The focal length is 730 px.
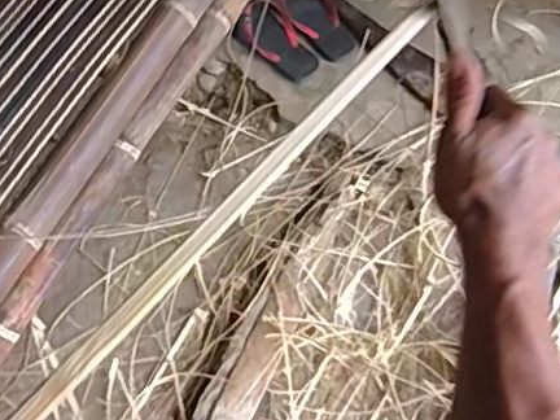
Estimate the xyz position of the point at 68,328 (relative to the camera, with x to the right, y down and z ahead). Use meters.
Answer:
(-0.381, 0.209, 1.341)

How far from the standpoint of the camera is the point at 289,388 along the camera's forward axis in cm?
129.7

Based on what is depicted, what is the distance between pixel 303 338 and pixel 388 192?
32.4cm

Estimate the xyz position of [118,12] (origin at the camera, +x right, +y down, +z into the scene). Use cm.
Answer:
(-27.2, -33.2, 119.8)

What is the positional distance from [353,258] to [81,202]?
0.497m

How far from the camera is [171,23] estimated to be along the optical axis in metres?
1.194

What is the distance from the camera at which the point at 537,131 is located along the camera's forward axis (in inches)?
18.92

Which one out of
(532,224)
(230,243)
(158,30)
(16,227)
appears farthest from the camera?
(230,243)

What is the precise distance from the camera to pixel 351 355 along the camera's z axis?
1.321 metres

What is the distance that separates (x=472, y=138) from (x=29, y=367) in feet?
3.467

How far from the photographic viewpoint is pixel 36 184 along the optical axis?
43.01 inches

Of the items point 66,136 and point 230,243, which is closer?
point 66,136

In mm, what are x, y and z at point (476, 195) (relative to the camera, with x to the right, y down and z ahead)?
(124, -11, 472)

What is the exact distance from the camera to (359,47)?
59.48 inches

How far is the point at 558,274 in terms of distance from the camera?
128.4 centimetres

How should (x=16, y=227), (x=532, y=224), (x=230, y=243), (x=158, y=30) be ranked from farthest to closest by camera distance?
1. (x=230, y=243)
2. (x=158, y=30)
3. (x=16, y=227)
4. (x=532, y=224)

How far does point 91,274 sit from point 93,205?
0.556 feet

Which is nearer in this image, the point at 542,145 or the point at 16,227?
the point at 542,145

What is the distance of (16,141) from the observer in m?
1.111

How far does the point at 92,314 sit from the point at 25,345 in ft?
0.409

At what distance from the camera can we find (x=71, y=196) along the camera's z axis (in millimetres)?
1114

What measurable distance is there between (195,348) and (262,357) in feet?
0.441
